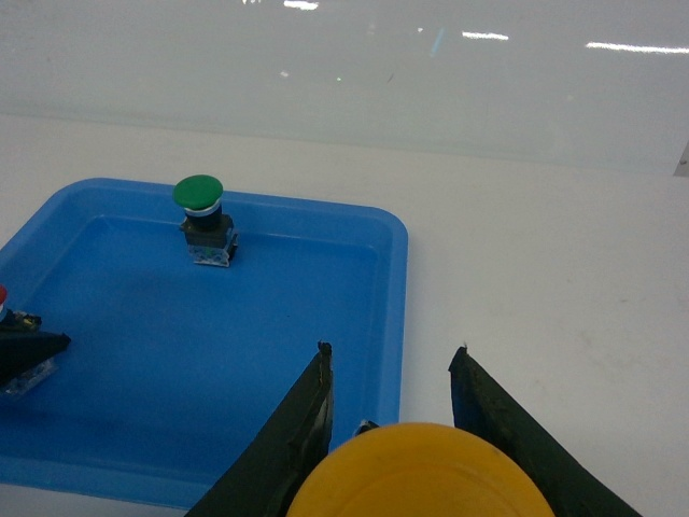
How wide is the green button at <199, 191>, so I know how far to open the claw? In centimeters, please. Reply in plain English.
3.7 cm, roughly.
